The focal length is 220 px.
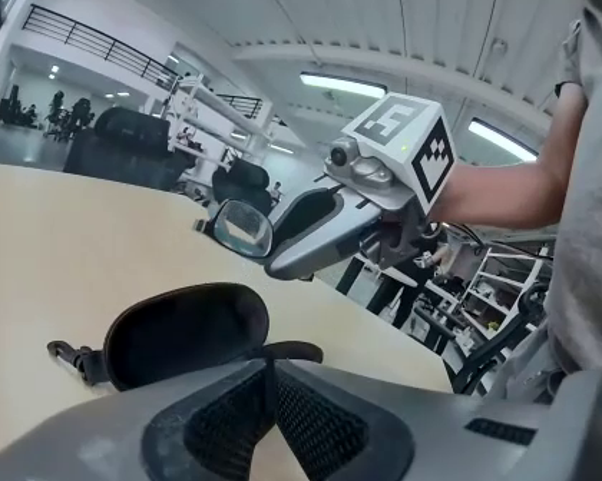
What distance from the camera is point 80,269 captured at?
0.544 feet

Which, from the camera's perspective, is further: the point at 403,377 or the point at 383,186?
the point at 403,377

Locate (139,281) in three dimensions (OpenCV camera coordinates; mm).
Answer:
(-190, 47, 211)

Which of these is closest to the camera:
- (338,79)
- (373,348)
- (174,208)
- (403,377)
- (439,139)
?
(439,139)

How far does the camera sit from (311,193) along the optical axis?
192 mm

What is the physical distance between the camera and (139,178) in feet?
2.301

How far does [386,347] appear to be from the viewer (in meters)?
0.375

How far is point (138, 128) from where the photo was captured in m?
0.678

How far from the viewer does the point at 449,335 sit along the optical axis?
2.779ft

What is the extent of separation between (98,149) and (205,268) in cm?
82.3

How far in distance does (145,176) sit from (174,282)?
0.720 metres

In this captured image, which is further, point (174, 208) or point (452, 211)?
point (174, 208)

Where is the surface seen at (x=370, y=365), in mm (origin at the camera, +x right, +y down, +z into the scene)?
(108, 185, 292)

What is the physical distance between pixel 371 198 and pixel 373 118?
7.0cm

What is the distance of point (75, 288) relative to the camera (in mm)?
141

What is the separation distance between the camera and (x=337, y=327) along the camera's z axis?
36.1 cm

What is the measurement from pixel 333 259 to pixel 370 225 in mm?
37

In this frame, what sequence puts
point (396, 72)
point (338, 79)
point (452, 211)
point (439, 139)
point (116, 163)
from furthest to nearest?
point (338, 79) → point (396, 72) → point (116, 163) → point (452, 211) → point (439, 139)

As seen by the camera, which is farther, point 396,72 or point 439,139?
point 396,72

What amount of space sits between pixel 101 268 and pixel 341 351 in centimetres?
34.2

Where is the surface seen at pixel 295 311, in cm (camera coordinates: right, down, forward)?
(-0.7, 11.8, 34.8)

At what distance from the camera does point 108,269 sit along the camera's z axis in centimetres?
19.4

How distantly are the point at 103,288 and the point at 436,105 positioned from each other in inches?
13.21
